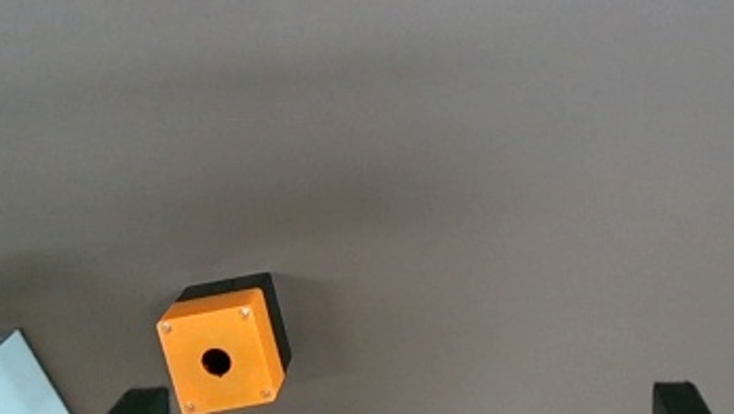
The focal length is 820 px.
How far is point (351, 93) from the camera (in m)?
0.627
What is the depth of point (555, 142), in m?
0.633
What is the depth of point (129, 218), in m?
0.649
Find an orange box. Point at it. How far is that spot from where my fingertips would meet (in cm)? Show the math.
Where the fingertips would meet: pixel (412, 396), depth ≈ 16.4 cm
Orange box: pixel (224, 339), depth ≈ 60.2 cm
Forward = object depth − fingertip depth = 60.2 − 16.4 = 43.8 cm
Right of the fingertips ≈ -16.8 cm
Down from the fingertips ≈ 11.8 cm
Straight-line distance = √(forward² + right² + down²) = √(43.8² + (-16.8)² + 11.8²) = 48.4 cm
